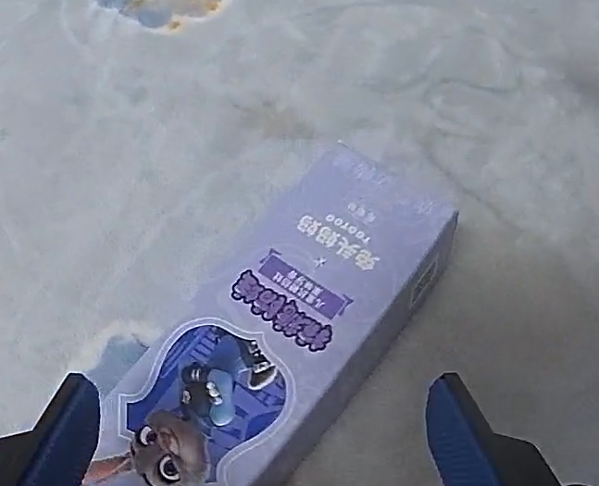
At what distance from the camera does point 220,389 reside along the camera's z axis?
0.134 meters

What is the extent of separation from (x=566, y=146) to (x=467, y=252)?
0.065m

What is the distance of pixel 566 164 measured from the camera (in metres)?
0.196

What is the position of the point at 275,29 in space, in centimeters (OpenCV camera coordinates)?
(-1.0, -9.8, 24.8)

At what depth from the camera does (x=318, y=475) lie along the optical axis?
0.151m

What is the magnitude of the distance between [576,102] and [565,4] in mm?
71

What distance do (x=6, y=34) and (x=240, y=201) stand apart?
0.635ft

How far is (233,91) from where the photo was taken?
0.230 metres

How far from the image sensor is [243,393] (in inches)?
5.25

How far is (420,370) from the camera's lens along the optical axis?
164 mm

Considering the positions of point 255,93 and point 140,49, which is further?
point 140,49

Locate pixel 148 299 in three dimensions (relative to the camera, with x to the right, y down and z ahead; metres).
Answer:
(-0.050, 0.019, 0.185)

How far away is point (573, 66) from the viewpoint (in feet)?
0.726

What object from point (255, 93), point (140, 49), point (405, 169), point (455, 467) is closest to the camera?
point (455, 467)

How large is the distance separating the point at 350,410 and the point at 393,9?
182 mm

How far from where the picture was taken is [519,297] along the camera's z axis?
0.172 metres

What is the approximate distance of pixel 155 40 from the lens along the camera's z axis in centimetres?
25.3

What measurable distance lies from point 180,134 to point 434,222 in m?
0.113

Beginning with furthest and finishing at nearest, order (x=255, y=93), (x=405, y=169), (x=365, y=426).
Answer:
(x=255, y=93)
(x=405, y=169)
(x=365, y=426)

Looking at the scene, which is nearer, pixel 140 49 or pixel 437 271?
pixel 437 271

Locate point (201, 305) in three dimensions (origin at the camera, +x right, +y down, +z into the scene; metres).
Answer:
(-0.025, 0.016, 0.146)

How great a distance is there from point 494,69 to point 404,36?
4.3 cm
